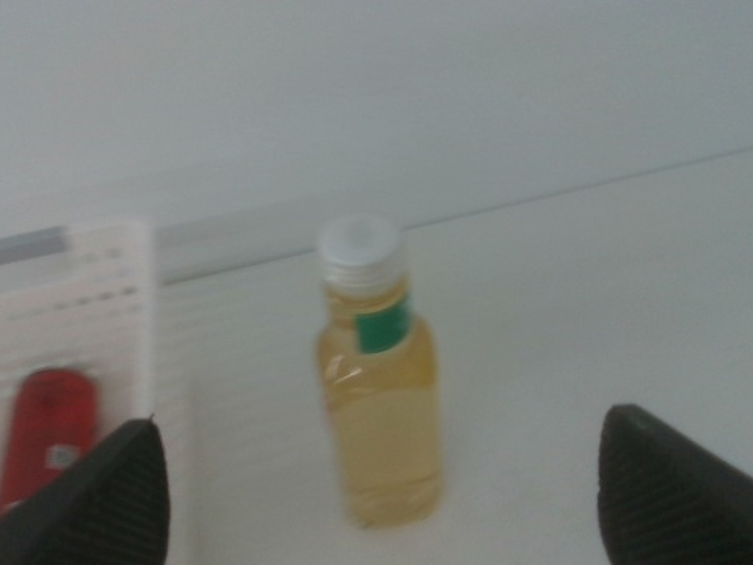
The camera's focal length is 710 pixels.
Asked which side of the dustbin the yellow bottle at (380, 399) is on, which answer would be the truth, left or right?
=> right
If a reach ended at the yellow bottle at (380, 399) instead of the dustbin, which way must the arm go to fix it, right or left?
=> left
